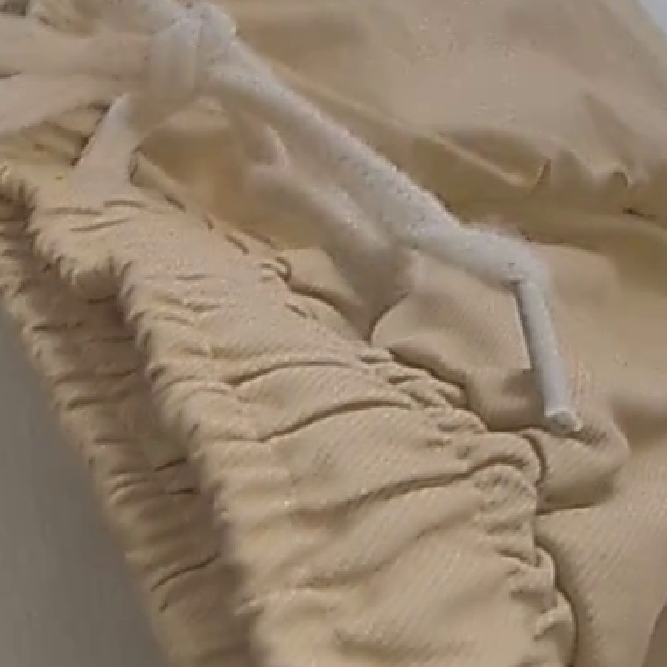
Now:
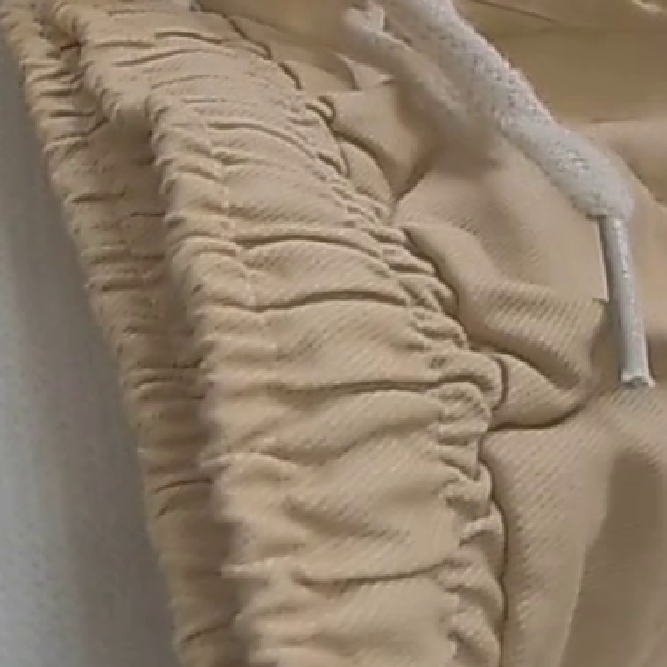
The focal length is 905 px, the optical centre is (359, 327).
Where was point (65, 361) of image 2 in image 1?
out of view
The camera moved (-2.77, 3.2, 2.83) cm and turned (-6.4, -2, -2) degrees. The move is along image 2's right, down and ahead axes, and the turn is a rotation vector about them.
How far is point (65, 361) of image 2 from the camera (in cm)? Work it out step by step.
Match in image 1: out of view, so can't triangulate
Depth ~ 12.3 cm
